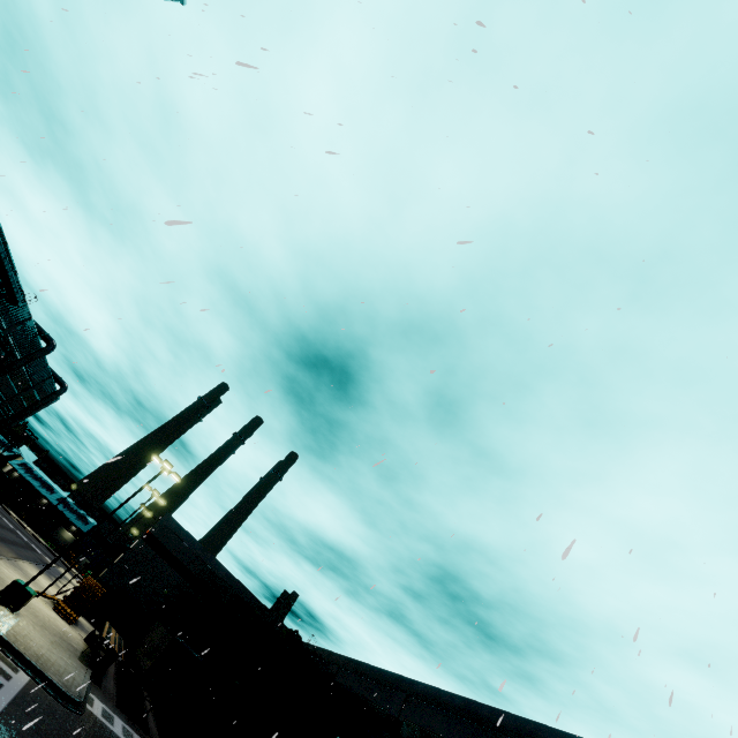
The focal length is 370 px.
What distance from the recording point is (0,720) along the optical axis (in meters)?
11.1

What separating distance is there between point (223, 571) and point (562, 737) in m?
36.7

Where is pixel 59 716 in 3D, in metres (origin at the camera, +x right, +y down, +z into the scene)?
(-12.09, 13.57, 14.41)

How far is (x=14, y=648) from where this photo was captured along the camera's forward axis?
1567cm

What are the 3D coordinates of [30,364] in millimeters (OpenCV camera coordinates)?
(-43853, -523, 47812)

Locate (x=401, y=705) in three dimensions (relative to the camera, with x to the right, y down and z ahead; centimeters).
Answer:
(234, 2394, 2628)

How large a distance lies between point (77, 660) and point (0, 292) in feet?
111

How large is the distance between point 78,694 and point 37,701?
371cm

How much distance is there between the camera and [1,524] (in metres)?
49.9

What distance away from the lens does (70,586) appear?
4856 cm

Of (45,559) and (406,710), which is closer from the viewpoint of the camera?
(406,710)

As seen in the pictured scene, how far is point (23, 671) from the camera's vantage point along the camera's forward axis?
602 inches

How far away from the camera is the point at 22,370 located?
47.7 meters

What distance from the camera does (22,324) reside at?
40875 millimetres

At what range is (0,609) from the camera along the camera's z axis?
18.5 m

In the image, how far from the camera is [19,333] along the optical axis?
137 feet

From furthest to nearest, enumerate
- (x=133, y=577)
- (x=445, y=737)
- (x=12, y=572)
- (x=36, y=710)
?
(x=133, y=577)
(x=12, y=572)
(x=445, y=737)
(x=36, y=710)

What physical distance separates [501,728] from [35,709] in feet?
71.4

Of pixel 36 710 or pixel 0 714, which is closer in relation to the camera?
pixel 0 714

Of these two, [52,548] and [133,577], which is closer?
[133,577]

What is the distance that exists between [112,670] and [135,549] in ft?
43.5

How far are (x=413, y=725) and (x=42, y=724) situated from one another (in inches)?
862

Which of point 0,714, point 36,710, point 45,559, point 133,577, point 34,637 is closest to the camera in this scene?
point 0,714
